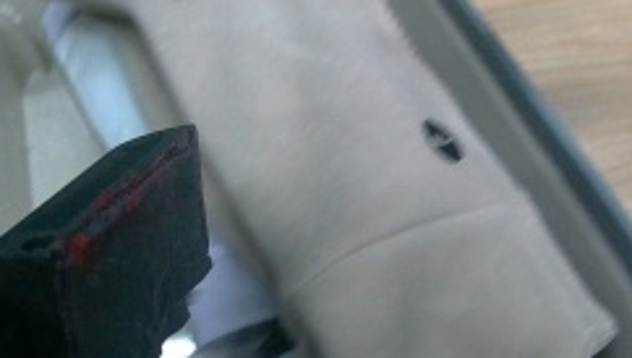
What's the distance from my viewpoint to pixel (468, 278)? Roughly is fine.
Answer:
14cm
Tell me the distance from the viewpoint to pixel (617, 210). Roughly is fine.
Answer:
17cm
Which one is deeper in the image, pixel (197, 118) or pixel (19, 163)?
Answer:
Pixel (19, 163)
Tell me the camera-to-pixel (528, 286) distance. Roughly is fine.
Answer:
14cm
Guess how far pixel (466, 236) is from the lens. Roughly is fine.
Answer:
14cm
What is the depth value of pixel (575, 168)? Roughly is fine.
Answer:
18cm
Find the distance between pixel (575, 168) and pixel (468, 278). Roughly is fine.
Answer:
7cm
